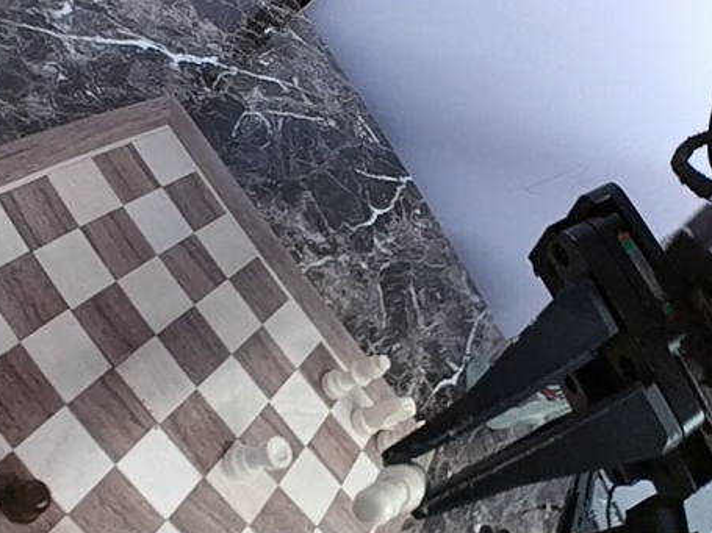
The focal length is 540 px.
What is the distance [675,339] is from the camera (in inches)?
5.28

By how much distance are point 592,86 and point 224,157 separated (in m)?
0.442

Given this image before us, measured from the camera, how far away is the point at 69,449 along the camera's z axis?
0.576 ft

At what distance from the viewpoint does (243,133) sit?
404 millimetres

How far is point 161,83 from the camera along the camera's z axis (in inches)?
13.97

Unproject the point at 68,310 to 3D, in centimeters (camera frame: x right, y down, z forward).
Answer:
(-12.0, 1.8, 20.3)

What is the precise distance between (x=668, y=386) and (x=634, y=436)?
0.017 meters

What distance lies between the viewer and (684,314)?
0.444 feet

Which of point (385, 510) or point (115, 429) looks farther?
point (115, 429)

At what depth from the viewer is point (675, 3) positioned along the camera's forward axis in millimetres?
496

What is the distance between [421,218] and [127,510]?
459 millimetres

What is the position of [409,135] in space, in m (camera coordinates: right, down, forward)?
(0.070, -0.172, 0.688)

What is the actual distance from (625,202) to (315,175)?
0.331 meters

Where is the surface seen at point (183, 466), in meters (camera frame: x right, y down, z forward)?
(-0.073, 0.085, 0.210)

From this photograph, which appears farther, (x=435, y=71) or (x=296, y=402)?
(x=435, y=71)

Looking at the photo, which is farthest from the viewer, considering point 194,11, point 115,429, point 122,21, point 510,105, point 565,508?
point 510,105

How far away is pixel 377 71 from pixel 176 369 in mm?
560

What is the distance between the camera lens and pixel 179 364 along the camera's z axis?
0.766 feet

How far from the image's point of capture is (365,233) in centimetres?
47.4

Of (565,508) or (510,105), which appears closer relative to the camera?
(565,508)

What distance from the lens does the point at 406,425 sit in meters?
0.336

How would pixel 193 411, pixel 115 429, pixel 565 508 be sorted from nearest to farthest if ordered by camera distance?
pixel 115 429 < pixel 193 411 < pixel 565 508

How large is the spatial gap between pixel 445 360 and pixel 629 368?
342 mm
